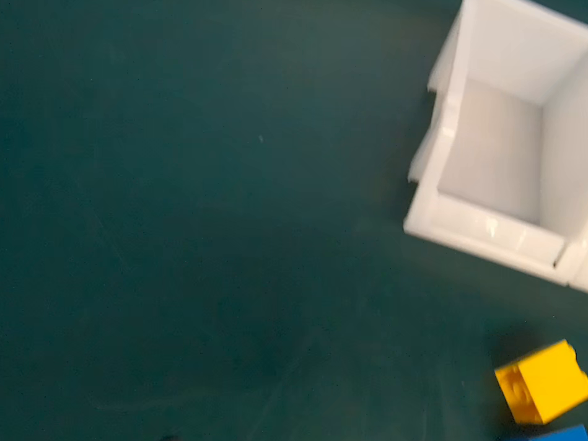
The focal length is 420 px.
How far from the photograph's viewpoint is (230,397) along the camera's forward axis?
0.247 m

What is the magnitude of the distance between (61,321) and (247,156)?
133 millimetres

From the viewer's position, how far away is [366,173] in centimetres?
30.1

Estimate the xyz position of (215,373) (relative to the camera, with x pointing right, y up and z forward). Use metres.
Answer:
(-0.038, -0.077, 0.251)

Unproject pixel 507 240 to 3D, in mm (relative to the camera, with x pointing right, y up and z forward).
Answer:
(140, -13, 252)

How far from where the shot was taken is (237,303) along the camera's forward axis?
0.265m

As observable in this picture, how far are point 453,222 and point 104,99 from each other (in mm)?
246

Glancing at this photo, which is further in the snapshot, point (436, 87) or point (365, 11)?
point (365, 11)

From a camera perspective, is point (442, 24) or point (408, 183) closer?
point (408, 183)

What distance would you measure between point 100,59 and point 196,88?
66 mm

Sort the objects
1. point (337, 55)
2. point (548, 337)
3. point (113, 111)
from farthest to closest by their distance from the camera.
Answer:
point (337, 55) > point (113, 111) > point (548, 337)

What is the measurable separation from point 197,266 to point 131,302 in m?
0.037

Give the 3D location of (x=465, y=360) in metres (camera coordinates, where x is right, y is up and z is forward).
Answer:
(0.109, -0.084, 0.253)

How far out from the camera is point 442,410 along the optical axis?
0.798ft

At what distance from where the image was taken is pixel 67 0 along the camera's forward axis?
1.134 ft

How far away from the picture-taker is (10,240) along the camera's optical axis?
10.92 inches

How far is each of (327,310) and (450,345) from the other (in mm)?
82

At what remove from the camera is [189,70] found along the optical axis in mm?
327

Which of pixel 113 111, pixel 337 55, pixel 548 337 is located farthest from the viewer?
pixel 337 55

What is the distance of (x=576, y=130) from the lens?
27.0cm

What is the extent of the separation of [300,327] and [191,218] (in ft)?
0.308

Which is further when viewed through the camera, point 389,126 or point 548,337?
point 389,126

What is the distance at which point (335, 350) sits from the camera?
0.256 metres
